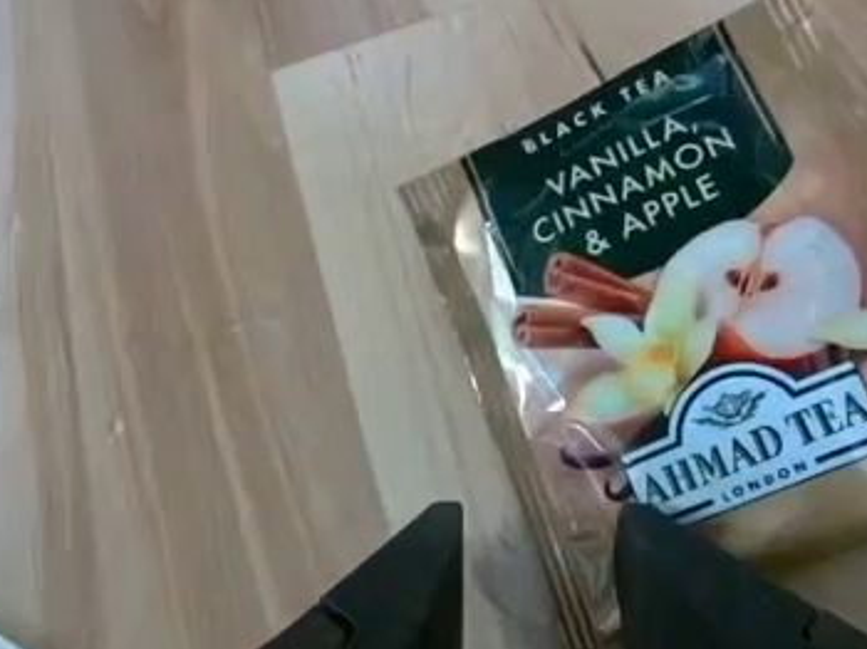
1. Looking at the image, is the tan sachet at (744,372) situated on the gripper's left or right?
right
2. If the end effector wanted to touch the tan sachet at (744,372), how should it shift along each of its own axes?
2.4 cm to the right, 2.3 cm up and 0.5 cm forward
